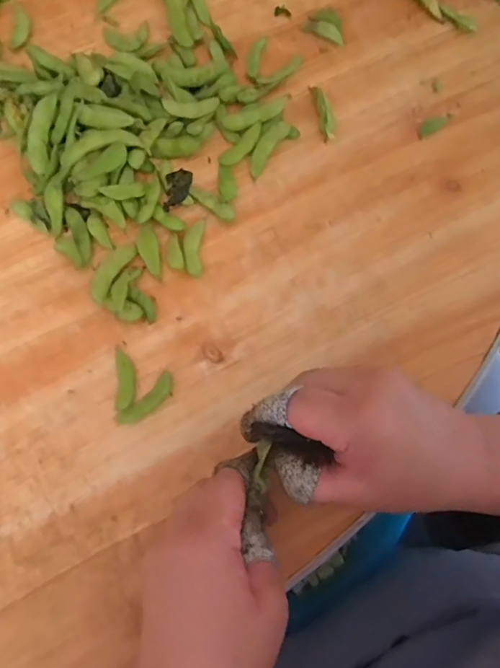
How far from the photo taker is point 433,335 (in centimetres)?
35.9

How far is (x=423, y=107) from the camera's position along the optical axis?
410mm

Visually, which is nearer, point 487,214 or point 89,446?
point 89,446

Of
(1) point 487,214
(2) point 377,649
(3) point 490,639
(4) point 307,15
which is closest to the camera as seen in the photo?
(3) point 490,639

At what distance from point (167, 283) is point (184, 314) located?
0.028 m

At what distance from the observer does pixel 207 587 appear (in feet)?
0.695

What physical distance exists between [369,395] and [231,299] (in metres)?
0.151

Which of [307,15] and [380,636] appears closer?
[380,636]

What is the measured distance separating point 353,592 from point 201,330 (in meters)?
0.258

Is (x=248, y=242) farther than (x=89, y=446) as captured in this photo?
Yes

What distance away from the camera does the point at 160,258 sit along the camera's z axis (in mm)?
364

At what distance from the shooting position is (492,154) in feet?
1.319

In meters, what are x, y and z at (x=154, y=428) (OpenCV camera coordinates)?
(-0.066, 0.065, 0.334)

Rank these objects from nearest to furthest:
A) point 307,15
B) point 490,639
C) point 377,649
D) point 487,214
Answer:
point 490,639
point 377,649
point 487,214
point 307,15

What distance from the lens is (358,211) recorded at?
0.385 meters

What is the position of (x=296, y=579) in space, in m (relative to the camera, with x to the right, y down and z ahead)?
(0.044, 0.233, 0.458)

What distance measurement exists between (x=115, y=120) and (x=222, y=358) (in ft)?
0.651

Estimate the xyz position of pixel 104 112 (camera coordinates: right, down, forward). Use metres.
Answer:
(-0.110, -0.168, 0.366)

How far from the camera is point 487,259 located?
0.377 metres

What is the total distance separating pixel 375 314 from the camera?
1.187 feet

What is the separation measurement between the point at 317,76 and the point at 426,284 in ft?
0.671

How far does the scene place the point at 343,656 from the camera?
0.340 meters

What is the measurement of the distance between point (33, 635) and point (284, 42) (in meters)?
0.491
